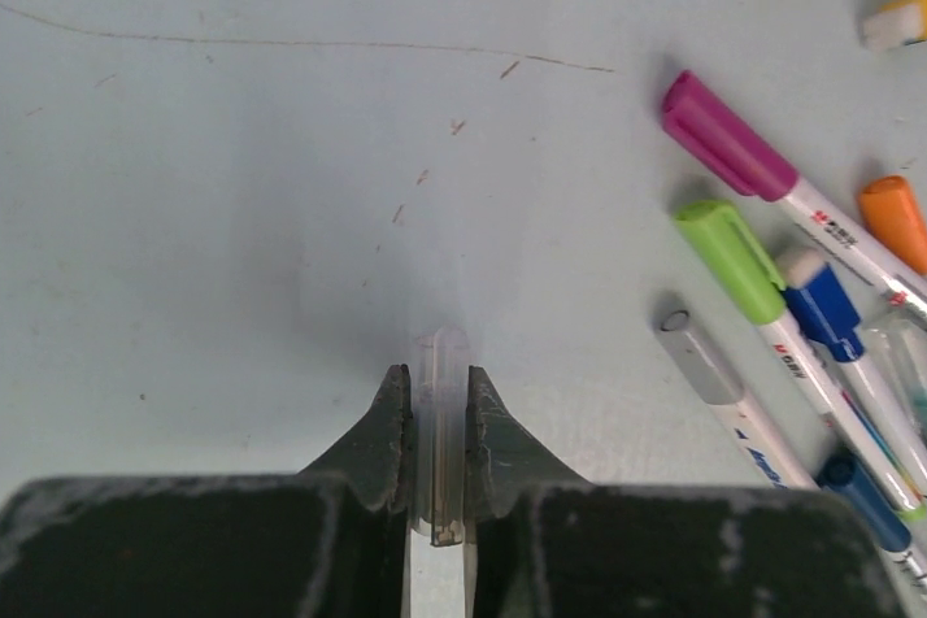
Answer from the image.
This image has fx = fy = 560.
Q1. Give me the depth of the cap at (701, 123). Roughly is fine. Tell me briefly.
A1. The scene depth at the cap at (701, 123) is 6 inches.

